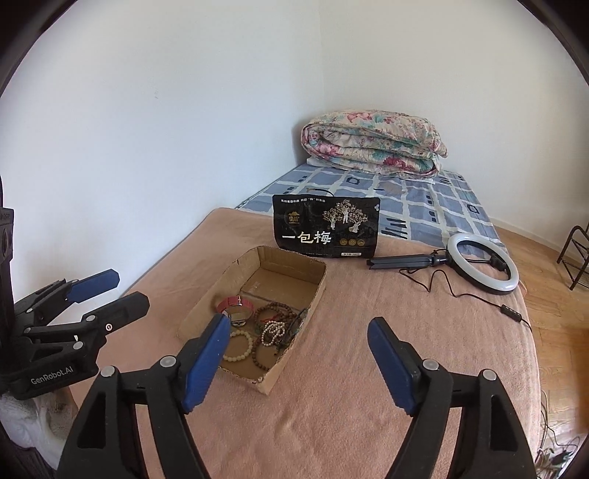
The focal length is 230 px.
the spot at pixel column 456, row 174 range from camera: 116.4 centimeters
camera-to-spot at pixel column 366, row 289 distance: 44.7 centimeters
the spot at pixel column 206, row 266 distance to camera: 52.5 centimeters
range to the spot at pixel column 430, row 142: 80.7 centimeters
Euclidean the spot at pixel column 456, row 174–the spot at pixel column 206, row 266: 154.9 centimeters
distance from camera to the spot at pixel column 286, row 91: 90.1 centimeters
